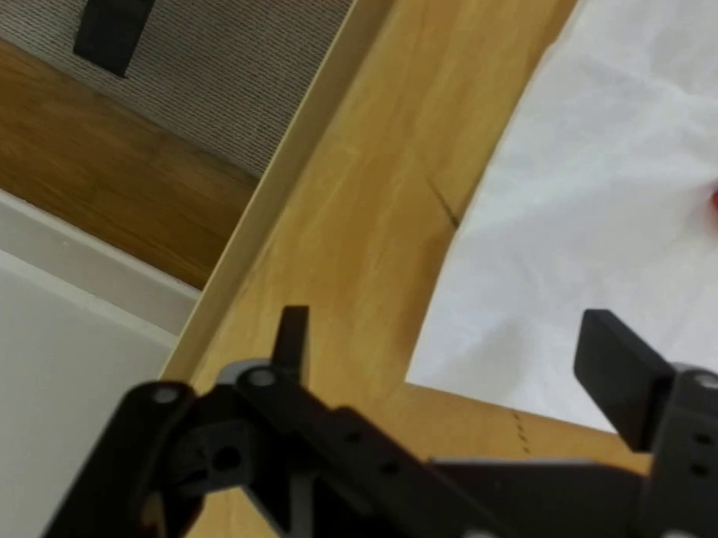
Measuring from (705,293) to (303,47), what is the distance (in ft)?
2.609

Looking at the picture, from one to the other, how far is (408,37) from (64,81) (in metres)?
0.891

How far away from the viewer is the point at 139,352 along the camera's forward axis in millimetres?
798

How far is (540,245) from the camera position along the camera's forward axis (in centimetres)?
17.8

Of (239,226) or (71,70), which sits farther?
(71,70)

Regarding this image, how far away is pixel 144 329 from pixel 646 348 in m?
0.793

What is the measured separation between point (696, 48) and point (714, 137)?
0.026m

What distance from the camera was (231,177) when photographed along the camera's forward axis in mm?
931

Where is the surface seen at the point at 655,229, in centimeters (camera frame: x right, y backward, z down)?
(9.2, -17.8, -1.2)

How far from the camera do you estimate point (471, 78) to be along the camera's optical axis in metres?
0.163

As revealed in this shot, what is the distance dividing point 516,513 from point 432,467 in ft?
0.050

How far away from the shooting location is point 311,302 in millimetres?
179

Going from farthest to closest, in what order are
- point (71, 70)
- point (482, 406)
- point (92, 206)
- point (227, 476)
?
point (92, 206)
point (71, 70)
point (482, 406)
point (227, 476)

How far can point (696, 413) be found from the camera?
0.333 ft

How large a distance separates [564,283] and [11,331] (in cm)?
75.0

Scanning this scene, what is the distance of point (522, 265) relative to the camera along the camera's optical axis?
0.587 feet

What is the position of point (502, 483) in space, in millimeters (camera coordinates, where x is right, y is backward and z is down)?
(23, -91, 34)

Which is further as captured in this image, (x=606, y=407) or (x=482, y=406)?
(x=482, y=406)

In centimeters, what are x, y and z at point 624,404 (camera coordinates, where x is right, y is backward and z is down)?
(6.4, -13.8, 3.3)

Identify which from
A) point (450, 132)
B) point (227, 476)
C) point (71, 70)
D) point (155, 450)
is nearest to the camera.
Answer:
point (155, 450)

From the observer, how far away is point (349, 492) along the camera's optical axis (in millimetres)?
82

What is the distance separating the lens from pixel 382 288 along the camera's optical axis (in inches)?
7.07

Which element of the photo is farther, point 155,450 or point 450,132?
point 450,132
